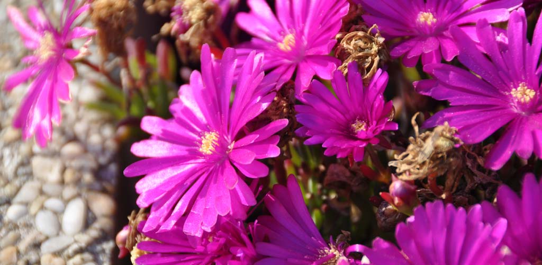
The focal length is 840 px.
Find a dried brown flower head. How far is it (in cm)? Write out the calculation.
Position in the image: (428, 153)
Edges: (397, 173), (456, 131)
Apparent size = √((456 - 397)² + (173 - 131)²) = 72 px
True size ≈ 1.6 cm
Distance = focal length × true size / apparent size = 840 × 1.6 / 72 = 18.7 cm
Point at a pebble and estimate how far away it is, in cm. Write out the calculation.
Position in the image: (74, 217)
Edges: (69, 234), (79, 197)
Apparent size = √((79 - 69)² + (234 - 197)²) = 38 px
True size ≈ 1.3 cm
Distance = focal length × true size / apparent size = 840 × 1.3 / 38 = 28.7 cm
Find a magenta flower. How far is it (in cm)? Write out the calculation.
Position in the image: (205, 147)
Edges: (163, 230), (254, 52)
Apparent size = √((254 - 163)² + (230 - 52)²) = 200 px
True size ≈ 5.1 cm
Distance = focal length × true size / apparent size = 840 × 5.1 / 200 = 21.4 cm
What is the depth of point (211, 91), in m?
0.220
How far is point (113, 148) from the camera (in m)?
0.307
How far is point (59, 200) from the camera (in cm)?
28.7
